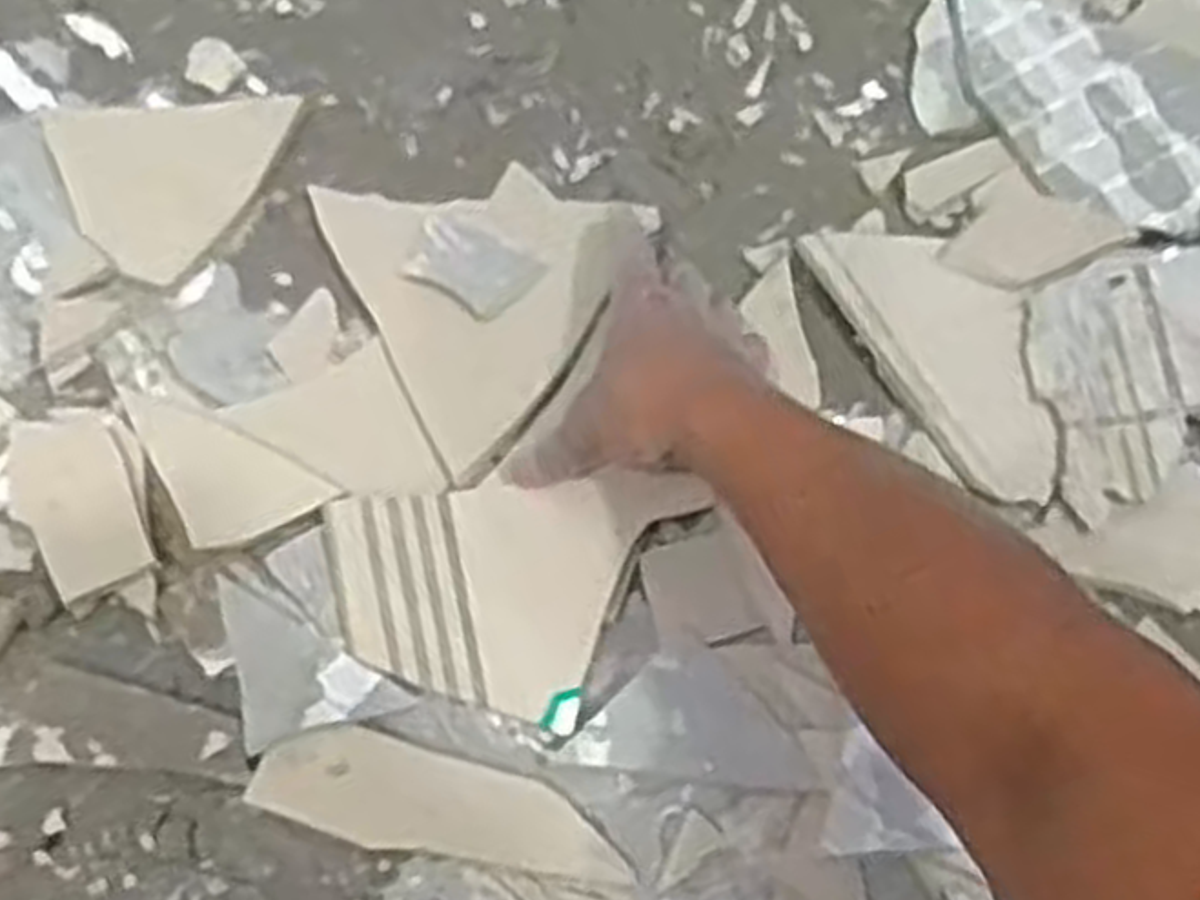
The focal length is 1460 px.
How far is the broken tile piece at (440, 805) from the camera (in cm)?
67.7
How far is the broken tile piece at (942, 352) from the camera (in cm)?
74.9
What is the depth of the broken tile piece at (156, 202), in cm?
78.3
